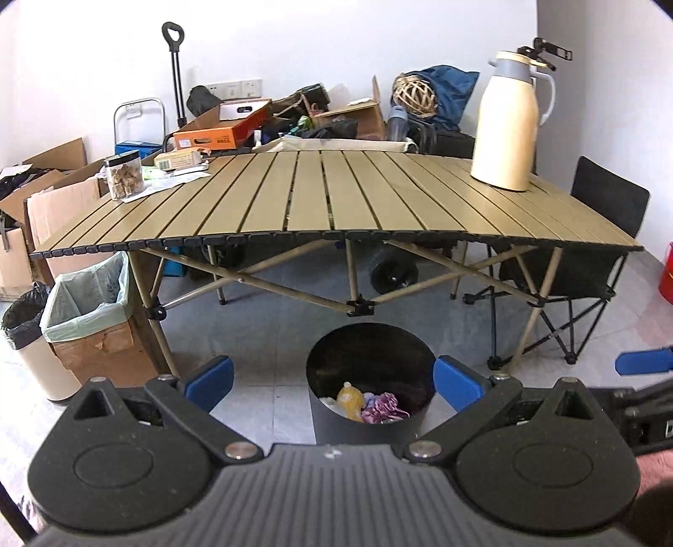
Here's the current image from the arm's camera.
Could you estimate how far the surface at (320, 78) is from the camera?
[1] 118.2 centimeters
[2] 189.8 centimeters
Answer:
1
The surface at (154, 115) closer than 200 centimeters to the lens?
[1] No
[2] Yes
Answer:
2
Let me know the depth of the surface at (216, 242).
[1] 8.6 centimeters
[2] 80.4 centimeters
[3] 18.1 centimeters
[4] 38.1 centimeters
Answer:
4
